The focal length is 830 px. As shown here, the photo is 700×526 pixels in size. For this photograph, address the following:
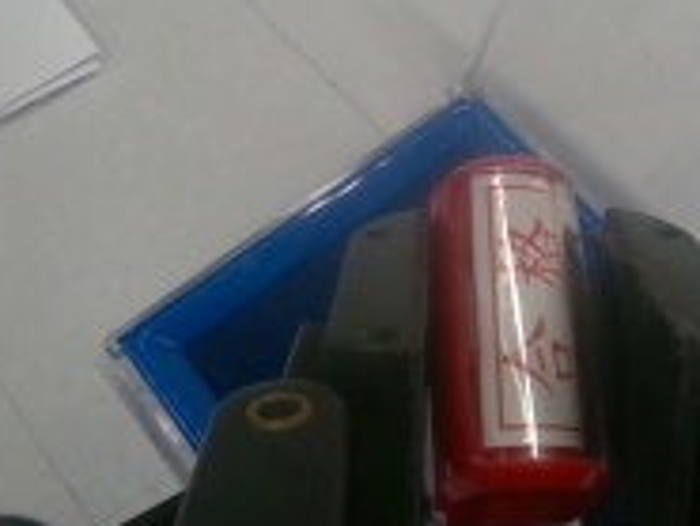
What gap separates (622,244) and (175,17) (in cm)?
14.3

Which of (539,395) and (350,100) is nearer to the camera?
(539,395)

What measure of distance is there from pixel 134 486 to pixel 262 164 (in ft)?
0.228

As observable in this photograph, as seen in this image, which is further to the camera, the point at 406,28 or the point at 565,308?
the point at 406,28

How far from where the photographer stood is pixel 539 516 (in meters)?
0.090

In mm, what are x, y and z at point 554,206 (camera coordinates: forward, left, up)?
(98, -25, 7)

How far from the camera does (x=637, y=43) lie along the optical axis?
18.4cm

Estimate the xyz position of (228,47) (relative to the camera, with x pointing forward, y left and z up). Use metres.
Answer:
(0.194, 0.028, 0.050)

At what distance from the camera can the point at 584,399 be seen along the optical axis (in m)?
0.088

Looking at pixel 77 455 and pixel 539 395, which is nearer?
pixel 539 395

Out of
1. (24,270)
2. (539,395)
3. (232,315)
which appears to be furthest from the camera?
(24,270)

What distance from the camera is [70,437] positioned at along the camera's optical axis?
0.161 m

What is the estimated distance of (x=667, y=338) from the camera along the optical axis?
7.3 cm

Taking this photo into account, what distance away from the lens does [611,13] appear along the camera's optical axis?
18.8 centimetres

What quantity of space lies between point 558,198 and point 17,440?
11.4cm

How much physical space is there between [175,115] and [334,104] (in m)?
0.035

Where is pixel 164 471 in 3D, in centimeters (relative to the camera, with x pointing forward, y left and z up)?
(15.6, 3.3, -3.8)

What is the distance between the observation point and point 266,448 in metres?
0.067

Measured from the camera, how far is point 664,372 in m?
0.074

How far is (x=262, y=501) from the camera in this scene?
6.1 centimetres

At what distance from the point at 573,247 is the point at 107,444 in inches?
4.00

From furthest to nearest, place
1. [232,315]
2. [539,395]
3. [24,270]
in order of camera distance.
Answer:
[24,270]
[232,315]
[539,395]

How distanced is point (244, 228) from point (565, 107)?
0.075m
